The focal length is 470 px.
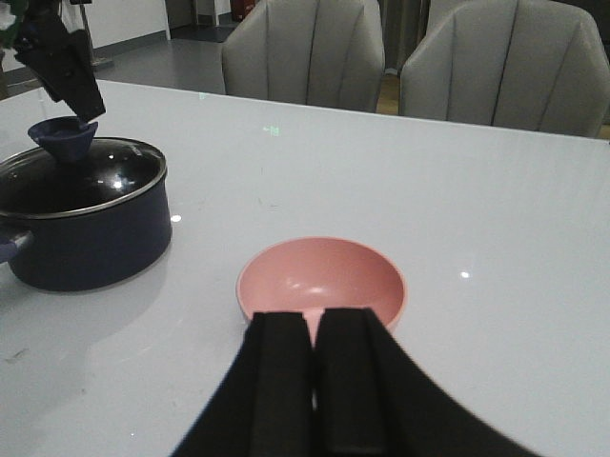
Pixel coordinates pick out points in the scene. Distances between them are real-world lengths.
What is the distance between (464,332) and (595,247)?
0.224 meters

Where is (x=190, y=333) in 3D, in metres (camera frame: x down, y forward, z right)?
(0.100, 0.405, -0.097)

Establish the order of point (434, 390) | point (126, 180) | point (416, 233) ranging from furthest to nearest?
point (416, 233)
point (126, 180)
point (434, 390)

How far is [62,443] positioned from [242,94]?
1.192m

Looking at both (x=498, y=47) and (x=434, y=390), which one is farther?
(x=498, y=47)

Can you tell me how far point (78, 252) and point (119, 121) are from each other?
49.5 centimetres

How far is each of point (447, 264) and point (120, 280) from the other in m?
0.330

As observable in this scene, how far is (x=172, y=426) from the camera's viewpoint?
329 mm

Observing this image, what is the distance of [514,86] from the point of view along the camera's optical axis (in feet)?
3.870

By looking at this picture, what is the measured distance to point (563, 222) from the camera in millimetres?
561

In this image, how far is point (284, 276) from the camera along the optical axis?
0.408m

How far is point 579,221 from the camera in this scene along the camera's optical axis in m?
0.563

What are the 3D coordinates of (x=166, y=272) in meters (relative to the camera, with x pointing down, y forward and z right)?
(0.056, 0.476, -0.138)

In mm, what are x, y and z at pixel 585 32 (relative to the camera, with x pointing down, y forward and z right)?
(-418, 1067, 640)

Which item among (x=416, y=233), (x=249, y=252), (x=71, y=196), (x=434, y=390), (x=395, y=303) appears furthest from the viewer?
(x=416, y=233)

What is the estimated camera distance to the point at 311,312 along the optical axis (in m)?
0.410

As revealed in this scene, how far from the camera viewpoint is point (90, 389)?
35.6 centimetres

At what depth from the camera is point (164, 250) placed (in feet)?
1.645

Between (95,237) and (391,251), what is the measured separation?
29.5cm

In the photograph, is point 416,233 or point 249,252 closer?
point 249,252

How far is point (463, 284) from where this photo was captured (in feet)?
1.519

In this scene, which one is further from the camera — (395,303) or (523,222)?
(523,222)

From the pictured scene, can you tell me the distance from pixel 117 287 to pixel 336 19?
1.095 m
